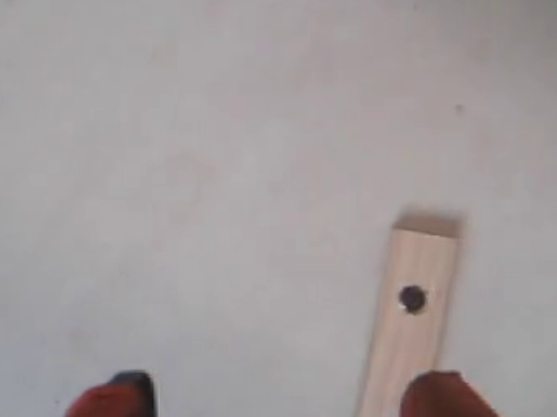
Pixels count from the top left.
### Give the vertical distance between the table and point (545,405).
Approx. 0.0 inches

